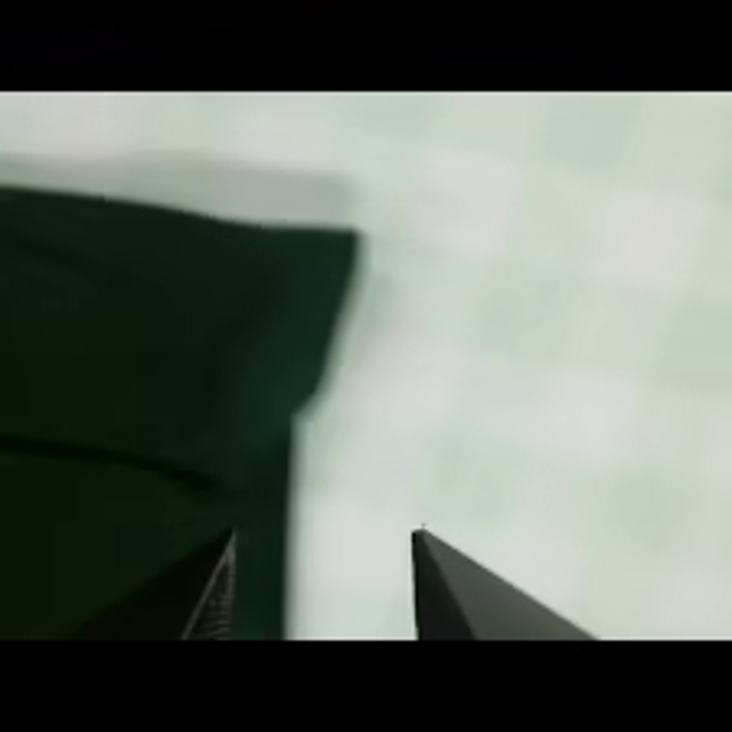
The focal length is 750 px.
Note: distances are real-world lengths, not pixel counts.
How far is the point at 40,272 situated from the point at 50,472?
8.5 centimetres

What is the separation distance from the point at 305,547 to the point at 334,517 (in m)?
0.019

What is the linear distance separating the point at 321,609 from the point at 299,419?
91mm

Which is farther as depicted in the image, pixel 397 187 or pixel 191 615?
pixel 397 187

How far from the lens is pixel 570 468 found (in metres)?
0.336

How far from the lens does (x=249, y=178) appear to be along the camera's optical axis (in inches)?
12.10

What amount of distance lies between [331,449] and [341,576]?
61mm

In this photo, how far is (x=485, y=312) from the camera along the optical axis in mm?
320

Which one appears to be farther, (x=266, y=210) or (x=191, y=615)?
(x=266, y=210)

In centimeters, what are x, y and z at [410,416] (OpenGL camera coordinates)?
(4.1, -0.4, -32.9)

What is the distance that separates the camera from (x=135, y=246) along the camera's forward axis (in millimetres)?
310

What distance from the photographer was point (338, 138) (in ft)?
1.000

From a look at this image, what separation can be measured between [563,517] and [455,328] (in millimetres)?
102

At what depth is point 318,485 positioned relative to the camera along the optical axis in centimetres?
33.4

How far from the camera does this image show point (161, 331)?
316 mm

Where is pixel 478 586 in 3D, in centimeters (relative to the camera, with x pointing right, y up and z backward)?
(3.4, -3.8, -15.7)

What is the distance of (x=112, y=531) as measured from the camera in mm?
329

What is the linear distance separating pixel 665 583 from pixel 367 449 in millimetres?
154

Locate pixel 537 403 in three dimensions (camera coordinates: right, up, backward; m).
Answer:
(0.097, 0.001, -0.329)

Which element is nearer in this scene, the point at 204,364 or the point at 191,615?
the point at 191,615

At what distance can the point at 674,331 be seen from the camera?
32.4 centimetres
